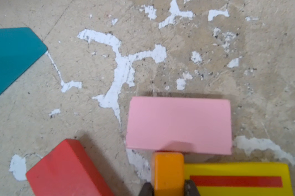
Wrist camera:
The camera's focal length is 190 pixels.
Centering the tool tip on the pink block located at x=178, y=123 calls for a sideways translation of 7 millimetres to the right.
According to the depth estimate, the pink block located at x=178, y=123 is 104 millimetres from the camera.
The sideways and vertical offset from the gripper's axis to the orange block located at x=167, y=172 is 1 millimetre to the right and 17 millimetres up.
